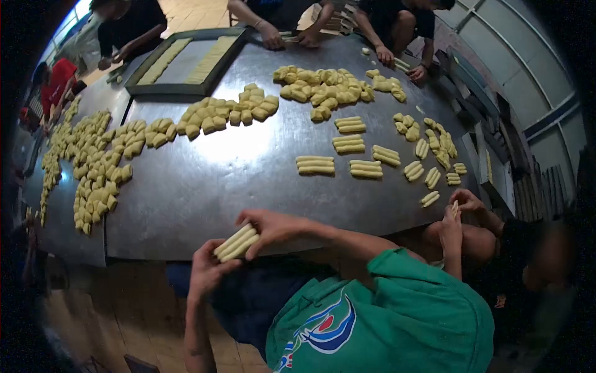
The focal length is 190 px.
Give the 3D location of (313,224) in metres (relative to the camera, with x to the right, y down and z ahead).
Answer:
(0.021, 0.057, 0.345)

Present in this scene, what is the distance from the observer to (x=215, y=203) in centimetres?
42.6

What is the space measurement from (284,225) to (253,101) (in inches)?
15.03

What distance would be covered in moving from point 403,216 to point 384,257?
276 millimetres

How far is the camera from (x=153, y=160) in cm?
41.6

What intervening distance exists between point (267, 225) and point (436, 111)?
897mm

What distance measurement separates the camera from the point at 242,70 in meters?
0.555

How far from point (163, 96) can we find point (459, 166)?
117.9cm

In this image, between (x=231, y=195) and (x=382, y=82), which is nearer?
(x=231, y=195)

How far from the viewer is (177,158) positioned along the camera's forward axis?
433mm

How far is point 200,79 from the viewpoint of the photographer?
0.461m

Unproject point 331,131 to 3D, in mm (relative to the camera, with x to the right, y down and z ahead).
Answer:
(88, -186, 543)

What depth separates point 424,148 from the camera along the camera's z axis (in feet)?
1.893

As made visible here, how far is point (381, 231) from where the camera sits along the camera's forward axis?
48.4 centimetres

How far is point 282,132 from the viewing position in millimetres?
519

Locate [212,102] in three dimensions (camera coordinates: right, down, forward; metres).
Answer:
(-0.260, -0.267, 0.474)

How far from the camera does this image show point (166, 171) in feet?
1.364

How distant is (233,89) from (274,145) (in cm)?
25.3

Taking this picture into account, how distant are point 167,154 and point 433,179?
0.849 metres
